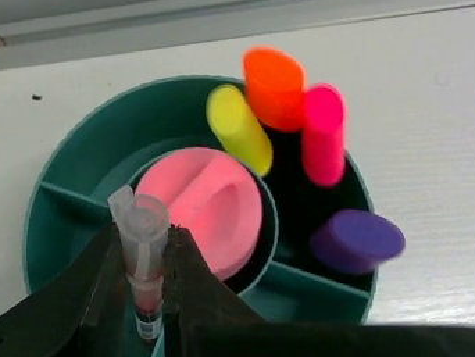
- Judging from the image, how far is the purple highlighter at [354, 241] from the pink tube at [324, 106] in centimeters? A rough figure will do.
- Around 5 cm
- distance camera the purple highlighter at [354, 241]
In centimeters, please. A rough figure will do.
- Around 19 cm
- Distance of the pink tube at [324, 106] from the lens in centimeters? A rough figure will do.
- Around 19 cm
